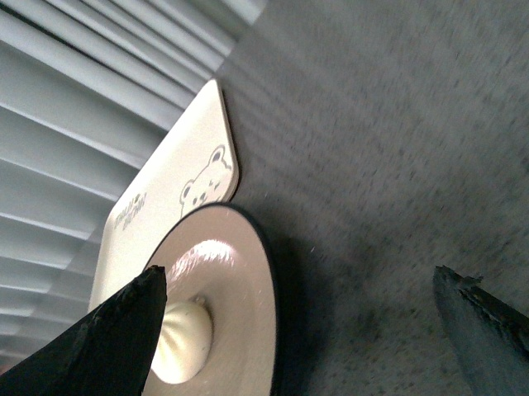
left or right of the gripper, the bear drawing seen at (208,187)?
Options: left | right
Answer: left
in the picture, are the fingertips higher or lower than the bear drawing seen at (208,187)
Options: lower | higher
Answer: lower
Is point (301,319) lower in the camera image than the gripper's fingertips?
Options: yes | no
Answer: yes
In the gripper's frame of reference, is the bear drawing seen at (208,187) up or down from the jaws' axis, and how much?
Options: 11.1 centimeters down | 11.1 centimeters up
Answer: 11.1 centimeters down
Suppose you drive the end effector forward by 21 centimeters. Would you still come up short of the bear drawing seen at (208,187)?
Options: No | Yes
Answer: Yes
